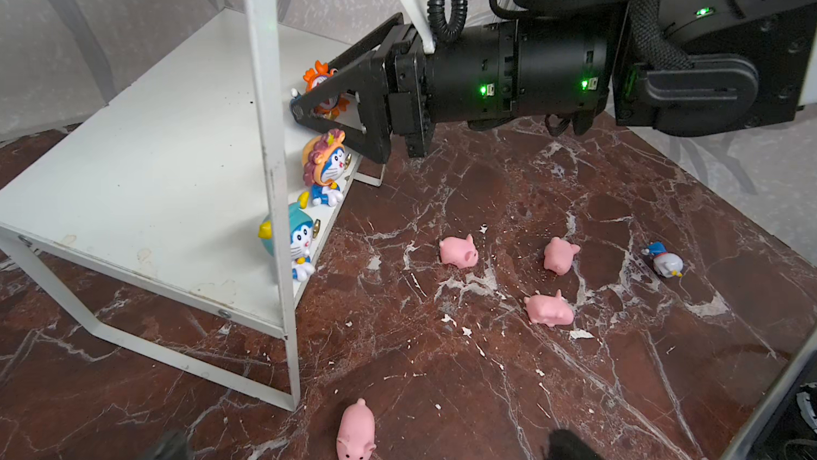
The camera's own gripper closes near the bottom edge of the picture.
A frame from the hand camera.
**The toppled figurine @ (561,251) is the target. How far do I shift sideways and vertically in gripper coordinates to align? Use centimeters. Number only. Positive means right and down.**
[24.0, 12.2]

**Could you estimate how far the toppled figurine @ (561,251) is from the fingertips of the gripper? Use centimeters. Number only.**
42.7

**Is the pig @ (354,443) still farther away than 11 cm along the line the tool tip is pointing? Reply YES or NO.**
YES

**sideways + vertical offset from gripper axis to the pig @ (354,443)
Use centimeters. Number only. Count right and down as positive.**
[-0.9, 18.5]

